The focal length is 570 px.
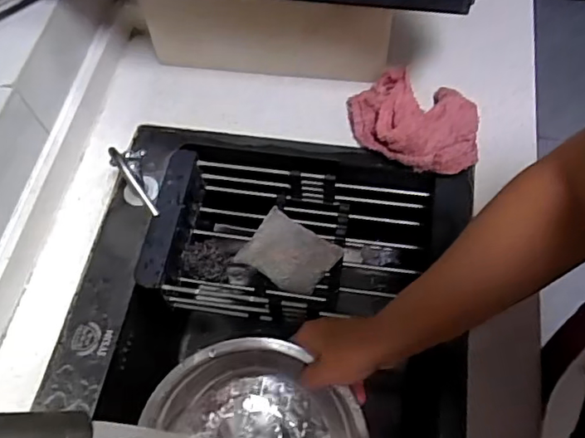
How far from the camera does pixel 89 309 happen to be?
626 mm

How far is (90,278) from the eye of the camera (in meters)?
0.64

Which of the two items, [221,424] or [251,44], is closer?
[221,424]

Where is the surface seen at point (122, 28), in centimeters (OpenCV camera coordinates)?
(-23.7, -26.6, 78.8)

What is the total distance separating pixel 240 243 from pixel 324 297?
0.13m

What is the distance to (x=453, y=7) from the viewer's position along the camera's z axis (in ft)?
1.83

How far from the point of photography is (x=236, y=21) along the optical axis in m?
0.68

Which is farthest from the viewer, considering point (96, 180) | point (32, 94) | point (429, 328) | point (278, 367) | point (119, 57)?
point (119, 57)

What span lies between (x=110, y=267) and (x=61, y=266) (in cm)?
5.7

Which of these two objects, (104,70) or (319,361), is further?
(104,70)

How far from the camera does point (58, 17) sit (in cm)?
66.0

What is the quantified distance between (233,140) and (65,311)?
286 millimetres

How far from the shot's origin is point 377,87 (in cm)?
70.8

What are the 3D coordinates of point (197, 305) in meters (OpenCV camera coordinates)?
(-0.117, 0.107, 0.697)

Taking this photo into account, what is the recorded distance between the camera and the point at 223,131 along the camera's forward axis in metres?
0.73

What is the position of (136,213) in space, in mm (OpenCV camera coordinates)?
(-190, -7, 687)

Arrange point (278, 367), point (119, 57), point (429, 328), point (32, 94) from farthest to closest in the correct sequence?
point (119, 57), point (32, 94), point (278, 367), point (429, 328)

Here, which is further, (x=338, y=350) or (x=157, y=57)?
(x=157, y=57)

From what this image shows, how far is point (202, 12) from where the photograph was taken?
679mm

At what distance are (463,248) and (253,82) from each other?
0.41m

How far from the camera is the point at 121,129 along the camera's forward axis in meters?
0.74

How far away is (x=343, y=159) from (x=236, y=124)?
0.15 meters

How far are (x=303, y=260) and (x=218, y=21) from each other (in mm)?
311
